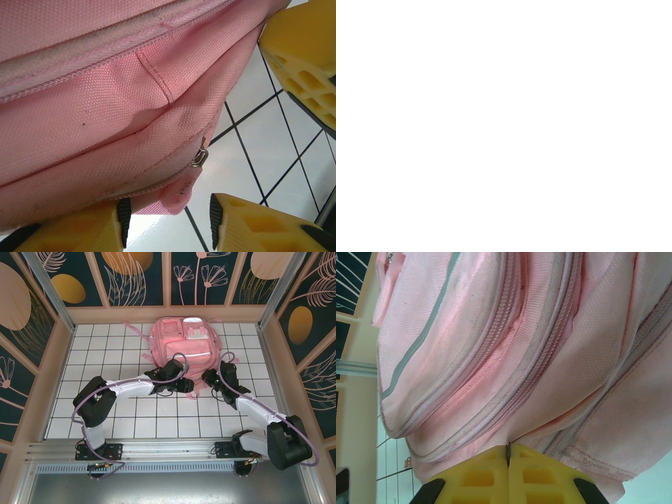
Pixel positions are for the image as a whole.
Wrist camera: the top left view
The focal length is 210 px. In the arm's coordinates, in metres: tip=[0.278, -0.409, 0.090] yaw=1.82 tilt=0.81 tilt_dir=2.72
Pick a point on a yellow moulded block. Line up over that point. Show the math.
Yellow moulded block: at (300, 52)
Going straight down, the gripper lands at: (113, 184)
Error right in the image ~ 0.028 m
Error up in the image ~ 0.059 m
Image right, in the arm's axes = (cos(yaw), sin(yaw)) = (cos(1.82), sin(1.82)) = (-0.247, 0.969)
Image up, in the arm's axes = (-sin(yaw), cos(yaw)) = (-0.969, -0.247)
Move = error right * image right + error up * image up = 0.028 * (-0.247, 0.969) + 0.059 * (-0.969, -0.247) = (-0.064, 0.013) m
New position = tip + move = (0.278, -0.409) + (-0.064, 0.013) = (0.214, -0.396) m
Length of the move = sqrt((-0.064)**2 + 0.013**2) = 0.065 m
Lined up to begin with (within 0.02 m)? 0.065 >= 0.02, so no
